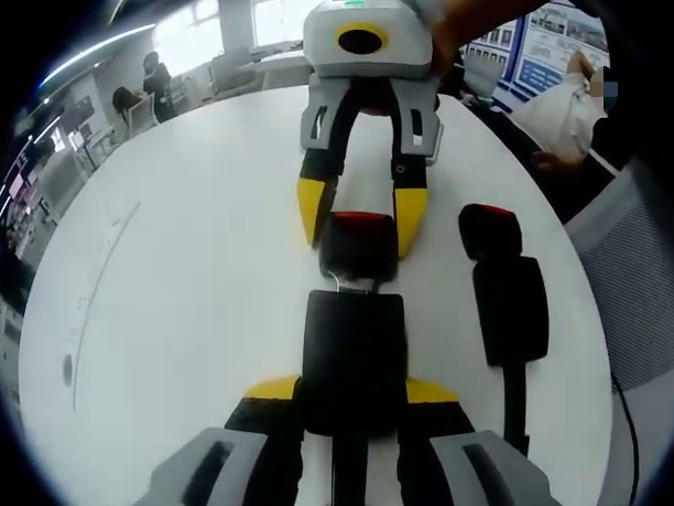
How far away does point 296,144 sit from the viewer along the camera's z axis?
0.274 meters

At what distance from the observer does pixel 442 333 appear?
0.133m

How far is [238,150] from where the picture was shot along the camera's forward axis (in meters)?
0.279

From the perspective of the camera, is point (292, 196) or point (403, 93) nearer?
point (403, 93)

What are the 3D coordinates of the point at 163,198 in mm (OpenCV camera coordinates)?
(-224, -73, 234)

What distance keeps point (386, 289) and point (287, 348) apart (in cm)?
7.5

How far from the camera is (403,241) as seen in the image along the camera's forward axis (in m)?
0.153

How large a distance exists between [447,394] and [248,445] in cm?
8.0

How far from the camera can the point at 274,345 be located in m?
0.133

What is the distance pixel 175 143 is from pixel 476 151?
1.735 feet

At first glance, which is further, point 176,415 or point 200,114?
point 200,114

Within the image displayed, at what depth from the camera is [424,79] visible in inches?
4.87

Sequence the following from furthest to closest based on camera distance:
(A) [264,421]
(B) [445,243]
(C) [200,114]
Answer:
(C) [200,114]
(B) [445,243]
(A) [264,421]

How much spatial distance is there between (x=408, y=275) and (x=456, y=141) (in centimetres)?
25.5

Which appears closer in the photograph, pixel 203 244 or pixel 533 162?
pixel 203 244

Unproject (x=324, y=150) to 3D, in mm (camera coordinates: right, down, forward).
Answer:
(-9, -73, 154)

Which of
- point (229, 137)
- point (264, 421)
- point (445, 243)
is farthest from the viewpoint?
point (229, 137)

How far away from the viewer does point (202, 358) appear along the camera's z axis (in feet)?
0.416

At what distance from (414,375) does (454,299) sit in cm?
6.1

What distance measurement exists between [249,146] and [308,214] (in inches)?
7.80

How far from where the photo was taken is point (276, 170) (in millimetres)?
240

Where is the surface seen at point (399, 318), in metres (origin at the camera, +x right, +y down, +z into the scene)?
(0.030, 0.032, 0.108)

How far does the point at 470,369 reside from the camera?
0.382ft
